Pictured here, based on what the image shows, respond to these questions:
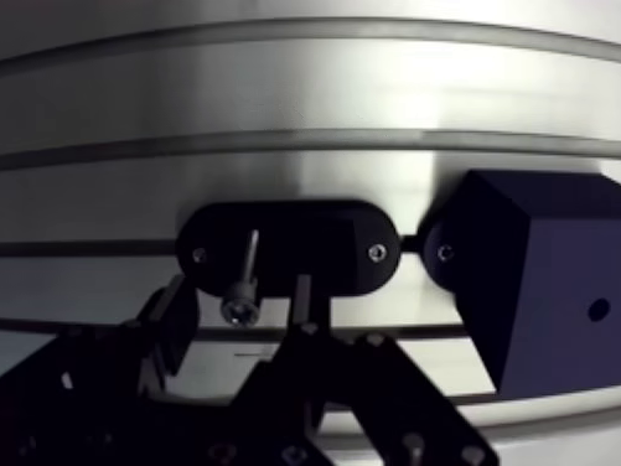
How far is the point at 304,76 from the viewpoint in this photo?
19.8 cm

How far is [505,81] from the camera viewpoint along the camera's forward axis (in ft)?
0.64

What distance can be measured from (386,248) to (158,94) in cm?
12.5

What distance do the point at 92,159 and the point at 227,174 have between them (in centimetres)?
7.1

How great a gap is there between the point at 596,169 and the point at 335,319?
15.5cm

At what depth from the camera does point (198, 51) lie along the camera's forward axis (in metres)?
0.20

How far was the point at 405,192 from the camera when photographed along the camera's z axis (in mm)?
215

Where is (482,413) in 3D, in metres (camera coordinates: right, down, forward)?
(0.105, 0.110, 0.262)

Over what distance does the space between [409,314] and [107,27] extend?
0.667ft

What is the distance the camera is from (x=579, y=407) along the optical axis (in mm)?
261

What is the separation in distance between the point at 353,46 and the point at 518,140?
0.09 meters

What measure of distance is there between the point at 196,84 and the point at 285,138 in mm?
47

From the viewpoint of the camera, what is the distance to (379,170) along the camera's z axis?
0.21 metres

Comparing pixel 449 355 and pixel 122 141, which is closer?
pixel 122 141

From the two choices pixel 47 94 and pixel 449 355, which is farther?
pixel 449 355

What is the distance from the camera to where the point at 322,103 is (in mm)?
201

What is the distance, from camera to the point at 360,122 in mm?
204

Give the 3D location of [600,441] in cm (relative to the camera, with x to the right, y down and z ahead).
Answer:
(19.9, 14.4, 26.0)

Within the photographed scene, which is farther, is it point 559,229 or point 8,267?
point 8,267

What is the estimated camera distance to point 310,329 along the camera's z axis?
0.13m

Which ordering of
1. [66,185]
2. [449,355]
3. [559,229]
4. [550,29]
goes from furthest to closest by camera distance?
[449,355], [66,185], [550,29], [559,229]

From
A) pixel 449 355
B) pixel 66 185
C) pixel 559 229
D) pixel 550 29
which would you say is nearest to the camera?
pixel 559 229

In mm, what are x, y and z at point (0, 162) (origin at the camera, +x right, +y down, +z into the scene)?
(-170, -39, 218)
